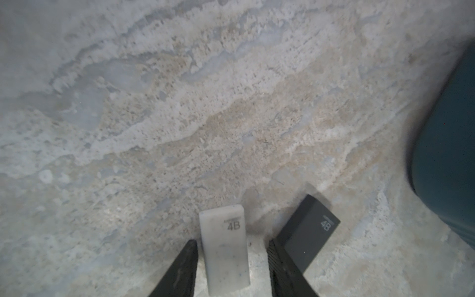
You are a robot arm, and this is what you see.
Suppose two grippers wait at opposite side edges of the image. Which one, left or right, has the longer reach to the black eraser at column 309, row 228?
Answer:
left
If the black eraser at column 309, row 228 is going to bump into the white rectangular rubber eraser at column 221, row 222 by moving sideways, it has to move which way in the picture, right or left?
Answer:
left
